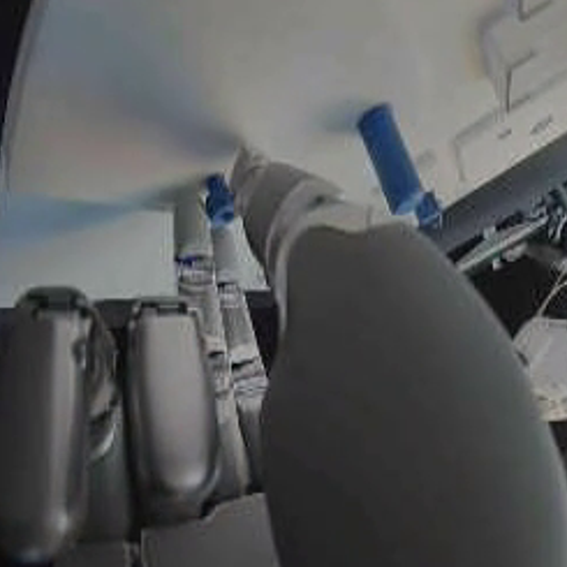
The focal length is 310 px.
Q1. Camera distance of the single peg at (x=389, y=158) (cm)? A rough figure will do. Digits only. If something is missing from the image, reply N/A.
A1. 12

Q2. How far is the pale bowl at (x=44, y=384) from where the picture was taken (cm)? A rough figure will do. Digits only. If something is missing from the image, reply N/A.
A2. N/A

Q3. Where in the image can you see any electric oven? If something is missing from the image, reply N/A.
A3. N/A

